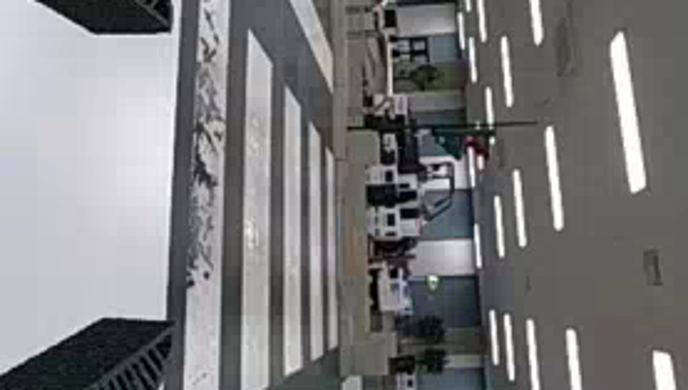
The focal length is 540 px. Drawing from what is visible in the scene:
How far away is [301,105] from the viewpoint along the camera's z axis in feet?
16.17

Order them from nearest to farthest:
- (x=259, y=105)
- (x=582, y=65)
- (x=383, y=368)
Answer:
(x=259, y=105), (x=582, y=65), (x=383, y=368)

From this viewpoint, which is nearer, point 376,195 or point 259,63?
point 259,63

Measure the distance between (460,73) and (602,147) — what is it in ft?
25.82

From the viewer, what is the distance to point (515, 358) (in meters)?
9.62

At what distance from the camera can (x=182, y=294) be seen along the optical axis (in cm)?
237.8

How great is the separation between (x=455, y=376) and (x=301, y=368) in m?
10.04

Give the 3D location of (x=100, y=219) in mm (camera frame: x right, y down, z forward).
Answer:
(-215, 22, 490)

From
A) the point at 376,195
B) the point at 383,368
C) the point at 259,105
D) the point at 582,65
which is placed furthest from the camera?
the point at 376,195

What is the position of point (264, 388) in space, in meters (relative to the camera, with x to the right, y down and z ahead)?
(-0.491, 1.209, 3.446)

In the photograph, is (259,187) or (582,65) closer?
(259,187)

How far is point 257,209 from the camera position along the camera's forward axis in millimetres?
3479

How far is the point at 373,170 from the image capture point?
30.893 feet

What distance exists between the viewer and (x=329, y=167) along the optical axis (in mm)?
6226

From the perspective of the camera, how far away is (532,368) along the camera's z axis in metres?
8.16

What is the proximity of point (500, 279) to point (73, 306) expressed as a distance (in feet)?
36.58

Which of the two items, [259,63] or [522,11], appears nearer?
[259,63]

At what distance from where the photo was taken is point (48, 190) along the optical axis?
42.5 centimetres

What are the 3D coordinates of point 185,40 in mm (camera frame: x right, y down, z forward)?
(-726, -708, 2485)

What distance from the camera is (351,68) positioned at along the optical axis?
304.84 inches

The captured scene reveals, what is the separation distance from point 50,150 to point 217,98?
8.265 ft

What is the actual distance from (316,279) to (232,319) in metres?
2.34

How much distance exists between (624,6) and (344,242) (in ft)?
14.04
